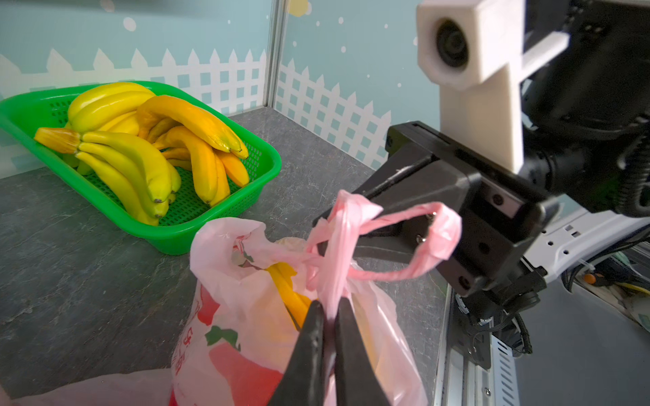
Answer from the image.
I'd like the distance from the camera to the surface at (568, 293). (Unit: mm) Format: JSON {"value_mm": 550}
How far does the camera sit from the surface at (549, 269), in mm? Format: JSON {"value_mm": 330}
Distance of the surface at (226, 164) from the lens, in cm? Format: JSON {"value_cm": 42.6}
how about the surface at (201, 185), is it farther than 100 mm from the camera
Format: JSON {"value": true}
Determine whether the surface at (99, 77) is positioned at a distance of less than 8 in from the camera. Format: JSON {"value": false}
